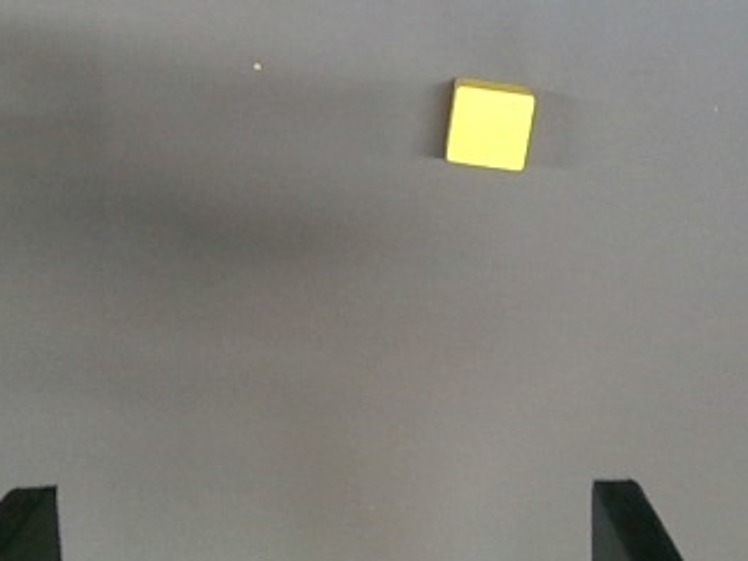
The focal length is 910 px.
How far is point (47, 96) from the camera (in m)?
0.63
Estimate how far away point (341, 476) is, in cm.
68.9
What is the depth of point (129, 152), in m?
0.64
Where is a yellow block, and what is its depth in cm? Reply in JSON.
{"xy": [492, 115], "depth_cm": 57.0}
